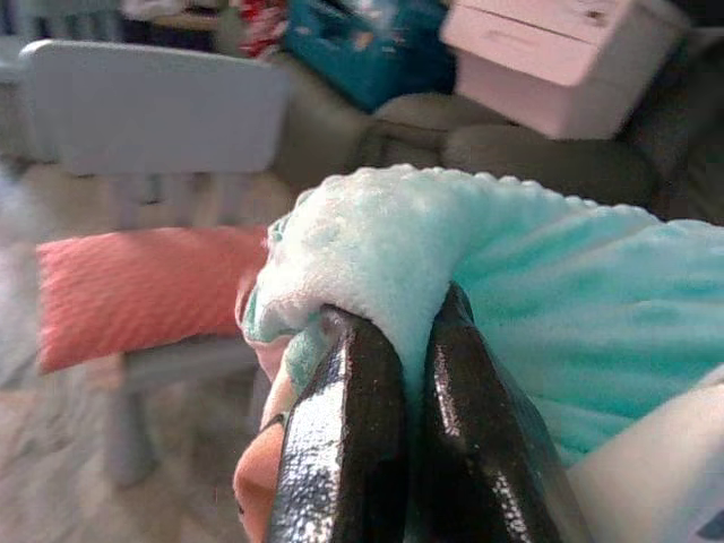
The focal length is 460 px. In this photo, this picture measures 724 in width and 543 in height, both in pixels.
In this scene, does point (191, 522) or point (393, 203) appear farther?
point (191, 522)

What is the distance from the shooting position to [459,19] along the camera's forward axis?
1041 mm

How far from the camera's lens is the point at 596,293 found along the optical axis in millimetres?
116

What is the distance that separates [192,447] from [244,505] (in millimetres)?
949

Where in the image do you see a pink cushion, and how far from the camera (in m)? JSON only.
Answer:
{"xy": [141, 290], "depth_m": 0.702}

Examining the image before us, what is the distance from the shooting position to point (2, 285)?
3.647 feet

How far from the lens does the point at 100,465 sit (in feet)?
2.84

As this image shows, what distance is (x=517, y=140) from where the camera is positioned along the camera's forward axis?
0.95 m

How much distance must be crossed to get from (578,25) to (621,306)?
0.97 meters

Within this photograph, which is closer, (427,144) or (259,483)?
(259,483)

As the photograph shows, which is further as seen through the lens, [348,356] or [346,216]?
[346,216]

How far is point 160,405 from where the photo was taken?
971mm

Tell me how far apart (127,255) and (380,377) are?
2.586 ft

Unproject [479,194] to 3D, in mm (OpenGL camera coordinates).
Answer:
(30, 20, -120)

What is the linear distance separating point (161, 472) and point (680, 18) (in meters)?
1.44

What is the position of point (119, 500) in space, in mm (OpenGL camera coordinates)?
(-449, -418, -834)

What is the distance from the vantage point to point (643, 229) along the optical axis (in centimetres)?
13.6

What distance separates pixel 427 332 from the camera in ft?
0.24
